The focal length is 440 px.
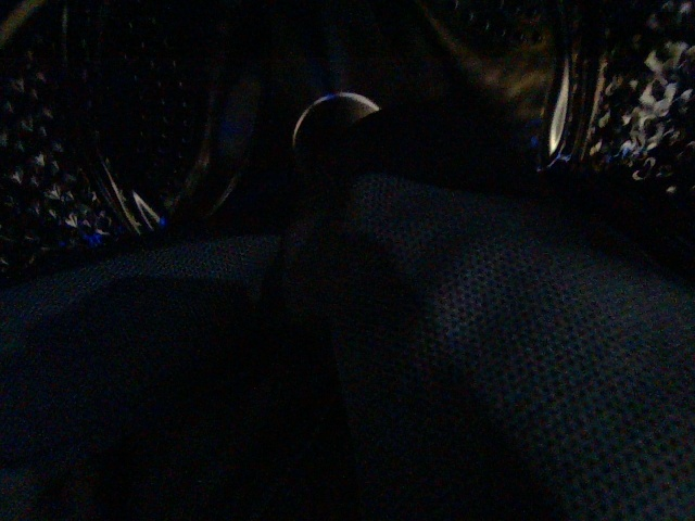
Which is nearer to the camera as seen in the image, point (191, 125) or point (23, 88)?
point (23, 88)

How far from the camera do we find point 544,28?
39.4 centimetres

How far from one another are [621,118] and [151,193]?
443mm

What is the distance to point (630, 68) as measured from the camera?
1.145 feet

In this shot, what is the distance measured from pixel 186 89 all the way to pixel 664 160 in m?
0.439

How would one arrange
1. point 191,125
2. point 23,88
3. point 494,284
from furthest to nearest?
point 191,125 > point 23,88 > point 494,284

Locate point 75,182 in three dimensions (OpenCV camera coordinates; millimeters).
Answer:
(-235, -73, 372)

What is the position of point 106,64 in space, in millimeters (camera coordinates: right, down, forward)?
(-205, -173, 366)

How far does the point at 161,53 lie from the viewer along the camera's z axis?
1.312ft

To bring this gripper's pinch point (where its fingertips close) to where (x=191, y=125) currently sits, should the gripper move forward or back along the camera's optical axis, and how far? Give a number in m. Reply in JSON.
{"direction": "forward", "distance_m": 0.345}

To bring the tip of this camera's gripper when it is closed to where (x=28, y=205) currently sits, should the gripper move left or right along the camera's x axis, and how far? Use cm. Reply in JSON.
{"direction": "left", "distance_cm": 26.2}

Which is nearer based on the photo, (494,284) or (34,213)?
(494,284)

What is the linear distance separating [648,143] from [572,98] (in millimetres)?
76

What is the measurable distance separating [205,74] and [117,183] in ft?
0.460

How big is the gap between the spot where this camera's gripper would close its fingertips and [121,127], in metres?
0.394

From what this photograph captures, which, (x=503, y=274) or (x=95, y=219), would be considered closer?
(x=503, y=274)

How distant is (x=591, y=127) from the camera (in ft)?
1.279

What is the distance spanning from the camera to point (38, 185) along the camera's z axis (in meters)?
0.346

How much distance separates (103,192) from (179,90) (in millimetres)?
124

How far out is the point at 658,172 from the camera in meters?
0.363

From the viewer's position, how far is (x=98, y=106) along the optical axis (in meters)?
0.373

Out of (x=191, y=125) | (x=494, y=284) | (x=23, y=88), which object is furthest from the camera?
(x=191, y=125)

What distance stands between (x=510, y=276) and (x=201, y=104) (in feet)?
1.494

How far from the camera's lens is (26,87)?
1.102 feet

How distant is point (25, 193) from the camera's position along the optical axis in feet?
1.122

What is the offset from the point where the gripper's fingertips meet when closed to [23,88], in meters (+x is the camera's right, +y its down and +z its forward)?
(-0.261, -0.161, 0.234)

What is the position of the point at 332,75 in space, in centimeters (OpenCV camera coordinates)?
(-1.5, -21.0, 47.2)
